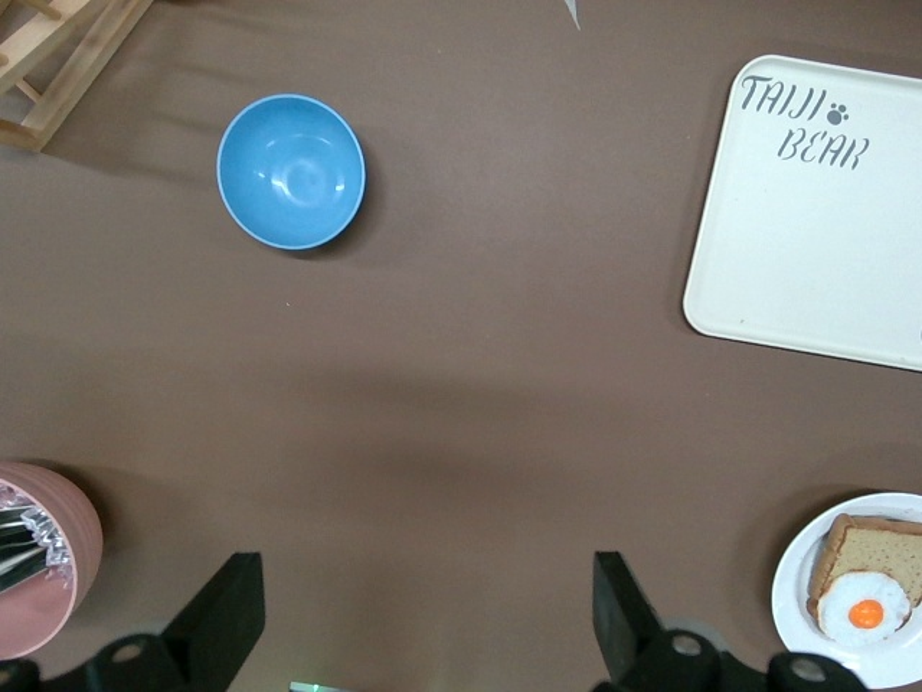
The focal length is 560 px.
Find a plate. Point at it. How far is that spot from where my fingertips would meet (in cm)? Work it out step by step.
Where the fingertips would meet: pixel (430, 563), depth ≈ 16.4 cm
Plate: pixel (808, 258), depth ≈ 54.7 cm
Forward = object depth − fingertip depth = 54.7 − 16.4 = 38.3 cm
Right of the fingertips ≈ 35.0 cm
Down from the fingertips ≈ -15.5 cm
Total distance = √(forward² + right² + down²) = √(38.3² + 35.0² + (-15.5)²) = 54.1 cm
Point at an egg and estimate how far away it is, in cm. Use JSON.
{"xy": [866, 606], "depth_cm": 56.6}
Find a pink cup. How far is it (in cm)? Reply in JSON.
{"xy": [36, 606], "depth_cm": 58.1}
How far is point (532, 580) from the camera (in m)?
0.612
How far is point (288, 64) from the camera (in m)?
0.533
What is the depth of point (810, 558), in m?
0.581
